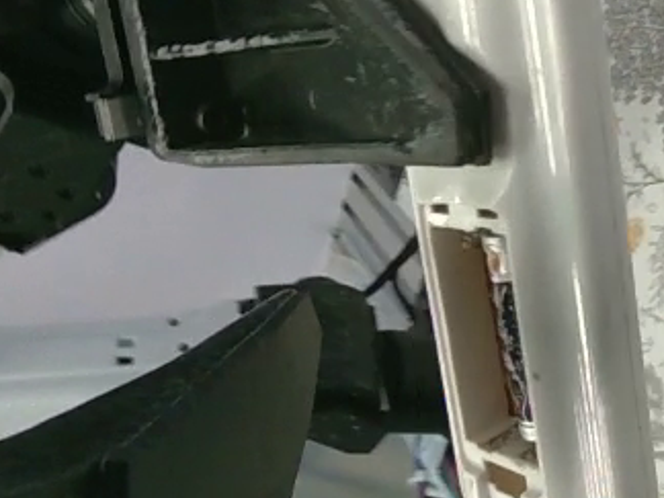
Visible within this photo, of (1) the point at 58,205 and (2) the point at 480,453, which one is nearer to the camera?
(2) the point at 480,453

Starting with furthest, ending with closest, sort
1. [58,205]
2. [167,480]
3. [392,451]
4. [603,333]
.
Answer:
[392,451], [58,205], [603,333], [167,480]

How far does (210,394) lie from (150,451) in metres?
0.016

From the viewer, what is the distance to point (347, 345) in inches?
19.65

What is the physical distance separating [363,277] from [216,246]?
141 mm

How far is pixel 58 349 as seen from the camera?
0.481m

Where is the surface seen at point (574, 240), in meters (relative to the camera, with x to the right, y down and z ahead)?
(0.041, -0.001, 0.144)

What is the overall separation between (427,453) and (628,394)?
0.482 m

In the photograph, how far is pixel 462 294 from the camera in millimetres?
170

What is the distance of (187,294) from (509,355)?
69.2cm

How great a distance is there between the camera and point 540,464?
16.2 cm

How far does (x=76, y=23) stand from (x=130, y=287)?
56.5 cm

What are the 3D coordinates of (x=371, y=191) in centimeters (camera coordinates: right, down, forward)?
(3.8, -5.1, 78.3)

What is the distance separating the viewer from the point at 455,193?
0.160 m

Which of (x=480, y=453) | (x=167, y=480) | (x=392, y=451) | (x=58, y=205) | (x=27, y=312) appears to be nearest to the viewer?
(x=167, y=480)

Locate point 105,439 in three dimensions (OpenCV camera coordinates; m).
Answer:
(-0.021, 0.018, 0.090)

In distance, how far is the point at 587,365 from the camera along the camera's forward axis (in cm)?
14.9

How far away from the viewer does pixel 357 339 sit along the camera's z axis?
0.505 m

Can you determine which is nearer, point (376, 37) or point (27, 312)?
point (376, 37)

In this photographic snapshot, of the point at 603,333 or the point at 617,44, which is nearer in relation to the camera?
the point at 603,333

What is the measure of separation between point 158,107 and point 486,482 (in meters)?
0.102

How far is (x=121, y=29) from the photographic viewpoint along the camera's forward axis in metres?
0.204

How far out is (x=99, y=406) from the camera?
10.2 centimetres
